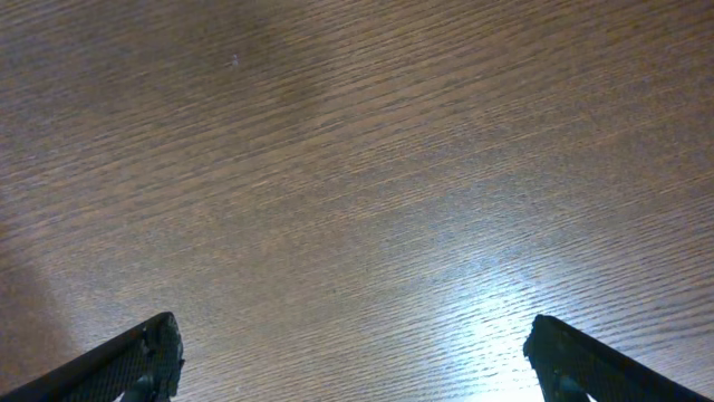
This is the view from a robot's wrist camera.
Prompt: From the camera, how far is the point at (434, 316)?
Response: 201mm

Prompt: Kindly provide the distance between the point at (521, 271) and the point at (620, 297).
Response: 61mm

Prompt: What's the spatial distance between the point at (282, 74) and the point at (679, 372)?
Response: 282mm

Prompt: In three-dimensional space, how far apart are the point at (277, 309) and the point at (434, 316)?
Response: 87mm

